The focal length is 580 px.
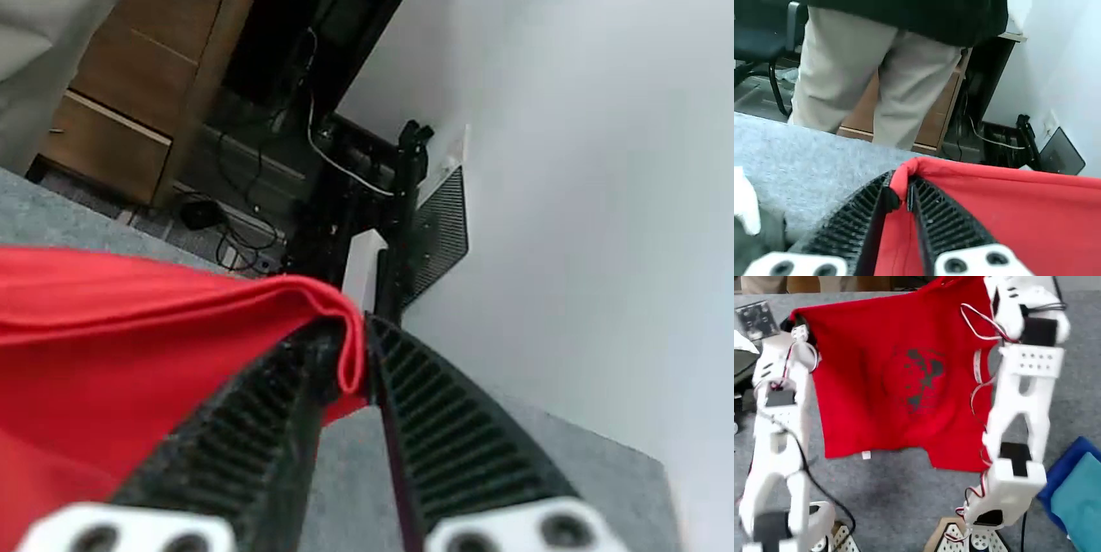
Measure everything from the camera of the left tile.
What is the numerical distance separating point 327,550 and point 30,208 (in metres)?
0.31

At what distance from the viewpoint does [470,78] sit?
5.347 feet

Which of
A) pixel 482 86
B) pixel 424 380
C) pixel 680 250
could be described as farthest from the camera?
pixel 482 86

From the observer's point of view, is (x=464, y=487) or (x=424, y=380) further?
(x=424, y=380)

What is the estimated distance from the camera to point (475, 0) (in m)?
1.54

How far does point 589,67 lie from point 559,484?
115.8 centimetres

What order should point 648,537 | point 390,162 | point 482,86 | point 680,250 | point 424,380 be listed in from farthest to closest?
point 390,162, point 482,86, point 680,250, point 648,537, point 424,380

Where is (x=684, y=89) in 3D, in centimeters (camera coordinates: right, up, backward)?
(46.1, 27.0, -84.5)

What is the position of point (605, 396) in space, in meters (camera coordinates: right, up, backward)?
(0.299, -0.150, -0.735)

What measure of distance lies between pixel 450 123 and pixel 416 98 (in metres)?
0.19

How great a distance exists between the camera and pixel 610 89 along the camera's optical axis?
3.305ft

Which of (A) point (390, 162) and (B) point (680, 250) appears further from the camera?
(A) point (390, 162)

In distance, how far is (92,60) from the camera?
3.939 ft

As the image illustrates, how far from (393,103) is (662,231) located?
116.9cm

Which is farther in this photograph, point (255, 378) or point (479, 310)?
point (479, 310)

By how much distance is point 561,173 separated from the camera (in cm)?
103.5

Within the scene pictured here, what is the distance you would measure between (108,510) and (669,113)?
37.37 inches

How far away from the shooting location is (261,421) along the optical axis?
3.95 inches

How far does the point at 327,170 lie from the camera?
5.913 feet

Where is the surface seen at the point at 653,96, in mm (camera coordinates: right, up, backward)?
(442, 277, -898)

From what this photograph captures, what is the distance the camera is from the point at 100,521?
0.251ft

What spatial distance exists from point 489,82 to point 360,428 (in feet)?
4.11

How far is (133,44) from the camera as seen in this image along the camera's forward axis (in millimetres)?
1175
